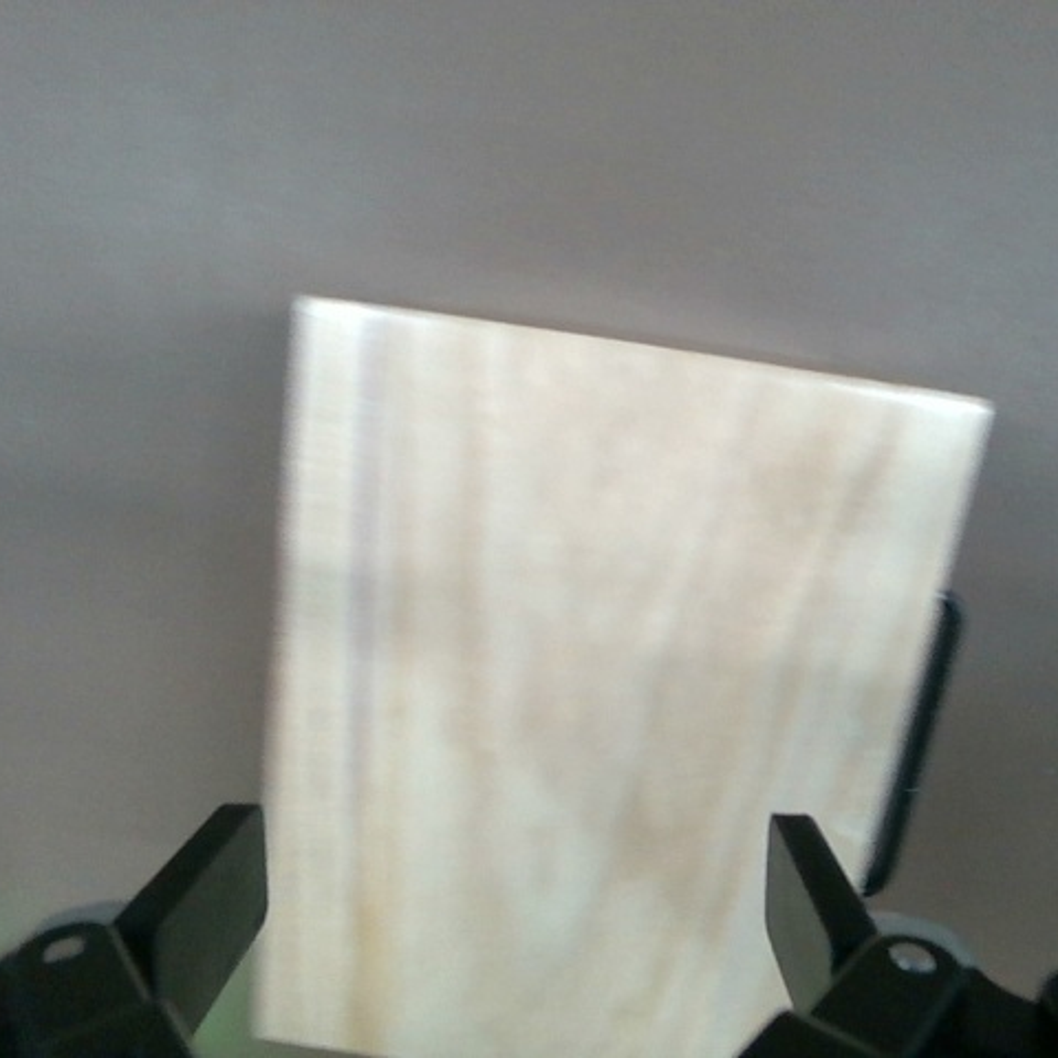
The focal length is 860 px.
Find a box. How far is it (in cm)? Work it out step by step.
Location: (609, 706)
Edge pixels: (273, 665), (897, 754)
Apparent size = √((897 − 273)² + (754 − 665)²) = 630 px
True size ≈ 26.1 cm
Depth = focal length × true size ÷ apparent size = 860 × 26.1 ÷ 630 = 35.6 cm
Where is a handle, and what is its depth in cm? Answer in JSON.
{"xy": [929, 730], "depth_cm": 57.3}
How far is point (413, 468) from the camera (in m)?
0.330
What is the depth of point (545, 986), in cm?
38.8
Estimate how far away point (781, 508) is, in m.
0.327
